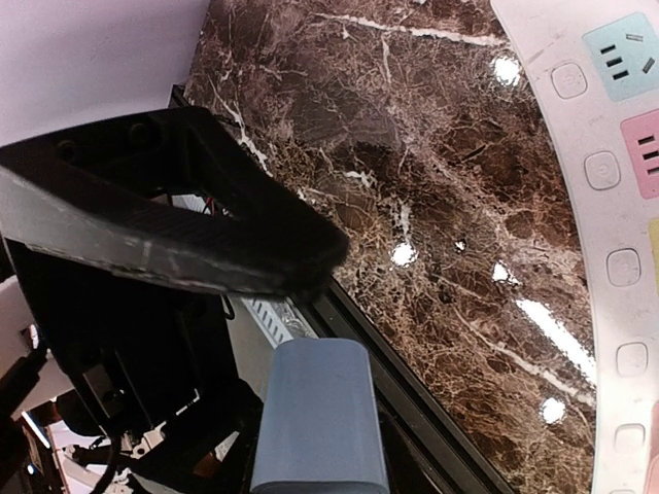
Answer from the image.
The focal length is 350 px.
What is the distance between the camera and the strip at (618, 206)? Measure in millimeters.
109 mm

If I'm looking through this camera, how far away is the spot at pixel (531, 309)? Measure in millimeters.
170 mm

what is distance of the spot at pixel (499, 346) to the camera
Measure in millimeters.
187 mm

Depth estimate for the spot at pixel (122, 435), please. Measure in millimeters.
117 mm

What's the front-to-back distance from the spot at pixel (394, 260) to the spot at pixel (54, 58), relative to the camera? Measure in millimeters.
118 mm

